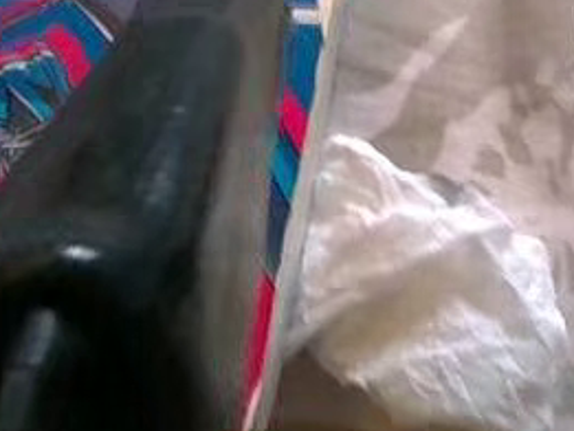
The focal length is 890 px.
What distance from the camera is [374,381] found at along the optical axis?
155mm

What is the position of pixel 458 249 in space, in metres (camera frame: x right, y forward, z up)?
(0.028, 0.147, -0.006)

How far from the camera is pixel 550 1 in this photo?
0.554 feet

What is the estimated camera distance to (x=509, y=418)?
0.482 feet

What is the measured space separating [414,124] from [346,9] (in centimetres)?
2.6

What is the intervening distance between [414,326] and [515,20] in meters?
0.064

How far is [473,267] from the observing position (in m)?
0.147

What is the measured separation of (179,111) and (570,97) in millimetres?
115

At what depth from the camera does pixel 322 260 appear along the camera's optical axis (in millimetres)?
156

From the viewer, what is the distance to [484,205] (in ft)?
0.528

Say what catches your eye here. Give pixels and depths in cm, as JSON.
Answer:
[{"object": "crumpled white tissue wad", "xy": [429, 322], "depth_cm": 15.1}]

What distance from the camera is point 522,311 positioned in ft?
0.480

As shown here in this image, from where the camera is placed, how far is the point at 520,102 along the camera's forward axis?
0.544 ft

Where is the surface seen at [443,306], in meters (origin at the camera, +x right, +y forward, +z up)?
(0.026, 0.149, -0.015)
